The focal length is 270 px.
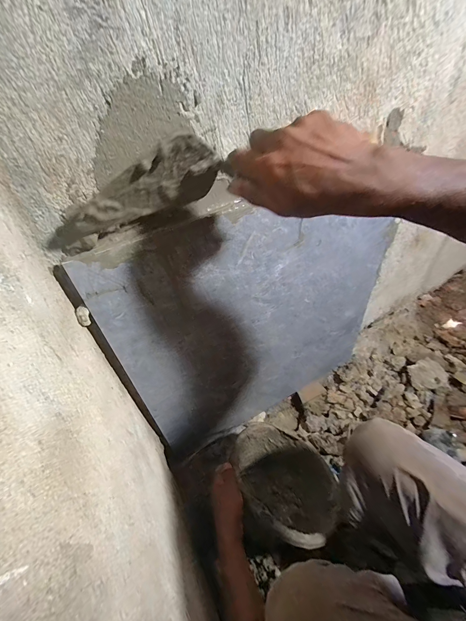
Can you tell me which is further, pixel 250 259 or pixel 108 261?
pixel 250 259

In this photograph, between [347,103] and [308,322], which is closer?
[347,103]

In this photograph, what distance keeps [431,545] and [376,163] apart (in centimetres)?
48.8

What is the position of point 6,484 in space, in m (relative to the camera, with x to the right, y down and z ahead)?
(-0.098, 0.075, 0.119)

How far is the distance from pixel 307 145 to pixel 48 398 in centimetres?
27.2

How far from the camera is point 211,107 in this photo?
312mm

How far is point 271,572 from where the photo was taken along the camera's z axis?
0.568 metres

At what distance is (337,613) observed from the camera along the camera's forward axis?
0.985 ft

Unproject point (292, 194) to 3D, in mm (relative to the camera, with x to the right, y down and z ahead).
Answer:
(52, -101, 237)

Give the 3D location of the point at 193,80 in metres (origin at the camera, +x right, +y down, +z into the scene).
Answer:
(-0.041, -0.244, 0.290)

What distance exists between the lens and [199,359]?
0.511 meters

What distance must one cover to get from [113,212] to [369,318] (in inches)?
31.27

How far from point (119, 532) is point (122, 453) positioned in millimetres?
107

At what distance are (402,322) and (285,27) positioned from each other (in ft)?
3.191

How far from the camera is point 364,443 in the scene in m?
0.438

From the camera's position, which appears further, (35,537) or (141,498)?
(141,498)

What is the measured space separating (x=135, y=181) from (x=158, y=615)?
37.9 cm

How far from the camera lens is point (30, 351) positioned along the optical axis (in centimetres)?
19.2

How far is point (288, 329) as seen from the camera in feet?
2.007

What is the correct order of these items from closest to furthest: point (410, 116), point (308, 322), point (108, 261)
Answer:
point (108, 261), point (410, 116), point (308, 322)

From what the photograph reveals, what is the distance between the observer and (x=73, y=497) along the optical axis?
168 millimetres

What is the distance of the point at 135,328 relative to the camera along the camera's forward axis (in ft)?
1.320

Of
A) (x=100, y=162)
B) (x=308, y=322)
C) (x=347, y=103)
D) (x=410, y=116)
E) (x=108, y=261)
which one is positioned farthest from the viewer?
(x=308, y=322)
